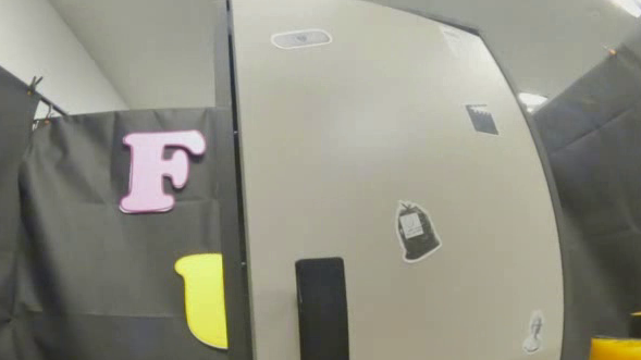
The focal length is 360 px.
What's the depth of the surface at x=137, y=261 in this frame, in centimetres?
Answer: 87.3 cm.
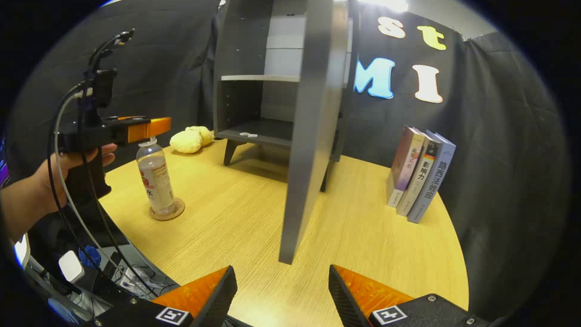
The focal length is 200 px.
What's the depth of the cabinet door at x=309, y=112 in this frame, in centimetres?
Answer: 10.5 cm.
